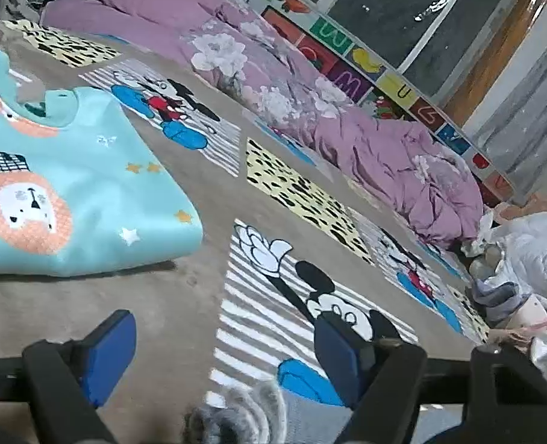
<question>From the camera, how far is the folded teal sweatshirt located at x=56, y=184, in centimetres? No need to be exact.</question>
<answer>25 cm</answer>
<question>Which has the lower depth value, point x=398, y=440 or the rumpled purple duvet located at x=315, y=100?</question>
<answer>point x=398, y=440</answer>
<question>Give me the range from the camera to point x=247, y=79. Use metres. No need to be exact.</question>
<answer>1.30 m</answer>
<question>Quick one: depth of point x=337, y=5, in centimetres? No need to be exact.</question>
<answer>159 cm</answer>
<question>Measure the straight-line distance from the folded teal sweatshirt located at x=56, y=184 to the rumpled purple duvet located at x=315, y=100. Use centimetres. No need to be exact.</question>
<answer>127 cm</answer>
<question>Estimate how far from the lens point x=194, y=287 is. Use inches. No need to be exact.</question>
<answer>14 in</answer>
